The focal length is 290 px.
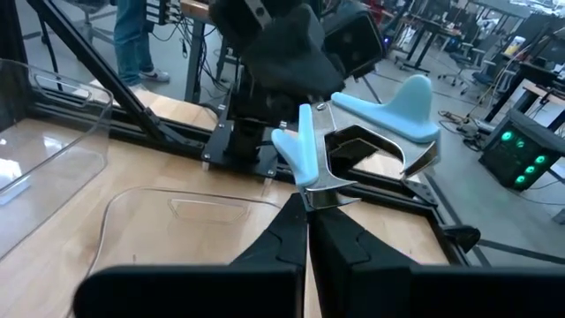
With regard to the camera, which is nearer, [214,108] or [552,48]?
[214,108]

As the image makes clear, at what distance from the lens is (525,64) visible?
3065 millimetres

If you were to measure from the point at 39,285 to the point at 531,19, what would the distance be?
4781 millimetres

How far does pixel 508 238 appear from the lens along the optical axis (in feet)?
6.922

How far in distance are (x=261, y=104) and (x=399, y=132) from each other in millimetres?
320

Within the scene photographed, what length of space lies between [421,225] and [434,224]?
2.3cm

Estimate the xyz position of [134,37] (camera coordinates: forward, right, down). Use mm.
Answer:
(1941, -1004, -827)

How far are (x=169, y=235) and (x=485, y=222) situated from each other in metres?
2.554

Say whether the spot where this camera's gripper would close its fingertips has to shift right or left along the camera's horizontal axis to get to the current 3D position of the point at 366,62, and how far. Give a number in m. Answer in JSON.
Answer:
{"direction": "right", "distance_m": 0.067}

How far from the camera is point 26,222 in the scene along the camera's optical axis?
30.1cm

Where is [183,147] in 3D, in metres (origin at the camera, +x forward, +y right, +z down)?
(0.476, -0.163, -0.019)

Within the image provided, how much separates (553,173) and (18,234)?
170.90 inches

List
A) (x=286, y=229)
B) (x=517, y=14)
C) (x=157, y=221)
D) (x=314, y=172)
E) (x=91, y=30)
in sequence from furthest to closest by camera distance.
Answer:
(x=517, y=14), (x=91, y=30), (x=157, y=221), (x=314, y=172), (x=286, y=229)

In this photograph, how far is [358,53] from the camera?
0.254 m

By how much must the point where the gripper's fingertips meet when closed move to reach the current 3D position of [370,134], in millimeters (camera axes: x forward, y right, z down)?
(5, 25, -28)

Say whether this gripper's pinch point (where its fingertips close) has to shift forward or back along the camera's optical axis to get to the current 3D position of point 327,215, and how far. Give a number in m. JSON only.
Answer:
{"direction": "back", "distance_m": 0.024}

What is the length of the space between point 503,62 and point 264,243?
4.833 m

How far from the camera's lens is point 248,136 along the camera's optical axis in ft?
1.522

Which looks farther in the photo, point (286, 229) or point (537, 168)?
point (537, 168)

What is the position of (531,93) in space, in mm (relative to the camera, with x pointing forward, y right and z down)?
(3146, 2788, -724)

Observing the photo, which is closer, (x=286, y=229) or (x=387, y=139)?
(x=286, y=229)

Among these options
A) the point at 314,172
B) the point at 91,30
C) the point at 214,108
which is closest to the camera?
the point at 314,172

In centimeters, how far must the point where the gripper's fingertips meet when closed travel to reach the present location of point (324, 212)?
2.3

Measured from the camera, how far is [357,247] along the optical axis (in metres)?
0.065

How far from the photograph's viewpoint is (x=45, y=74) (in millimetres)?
441

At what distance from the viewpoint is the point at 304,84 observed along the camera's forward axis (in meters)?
0.188

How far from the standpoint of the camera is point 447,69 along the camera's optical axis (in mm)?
4829
